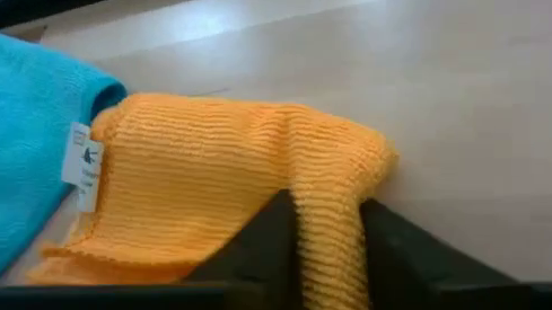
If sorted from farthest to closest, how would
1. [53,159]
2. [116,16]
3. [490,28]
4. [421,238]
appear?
[116,16], [53,159], [490,28], [421,238]

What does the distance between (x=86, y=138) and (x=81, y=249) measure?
0.120 feet

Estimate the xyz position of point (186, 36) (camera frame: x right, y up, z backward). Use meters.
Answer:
(-0.042, 0.056, -0.173)

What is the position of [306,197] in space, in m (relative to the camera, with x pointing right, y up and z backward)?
(0.008, -0.011, -0.094)

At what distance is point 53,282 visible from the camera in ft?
0.386

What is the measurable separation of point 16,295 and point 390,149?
0.303 ft

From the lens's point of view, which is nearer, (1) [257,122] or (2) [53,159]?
(1) [257,122]

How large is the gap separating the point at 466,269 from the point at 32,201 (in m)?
0.161

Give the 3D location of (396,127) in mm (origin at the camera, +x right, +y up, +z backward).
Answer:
(38, 9, -114)

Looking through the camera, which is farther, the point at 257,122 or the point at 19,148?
the point at 19,148

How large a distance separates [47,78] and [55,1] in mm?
94

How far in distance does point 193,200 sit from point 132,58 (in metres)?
0.101

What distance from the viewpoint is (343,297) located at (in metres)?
0.085

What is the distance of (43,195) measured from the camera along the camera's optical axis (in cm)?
15.5

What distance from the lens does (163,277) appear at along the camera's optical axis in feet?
0.356

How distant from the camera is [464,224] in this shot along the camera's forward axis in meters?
0.095

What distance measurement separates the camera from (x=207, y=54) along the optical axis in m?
0.162

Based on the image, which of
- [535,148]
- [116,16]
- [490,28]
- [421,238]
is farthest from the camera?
[116,16]

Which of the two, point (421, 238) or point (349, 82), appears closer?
point (421, 238)

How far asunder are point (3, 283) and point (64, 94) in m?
0.079

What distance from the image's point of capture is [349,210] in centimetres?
9.1

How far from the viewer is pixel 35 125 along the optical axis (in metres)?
0.165

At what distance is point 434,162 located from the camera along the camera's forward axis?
105mm
